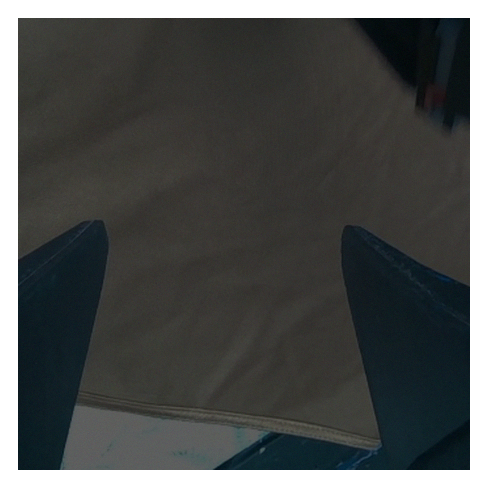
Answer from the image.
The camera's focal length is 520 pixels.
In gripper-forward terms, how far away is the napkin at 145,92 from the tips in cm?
9.1cm
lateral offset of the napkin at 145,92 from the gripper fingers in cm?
3.5cm to the left
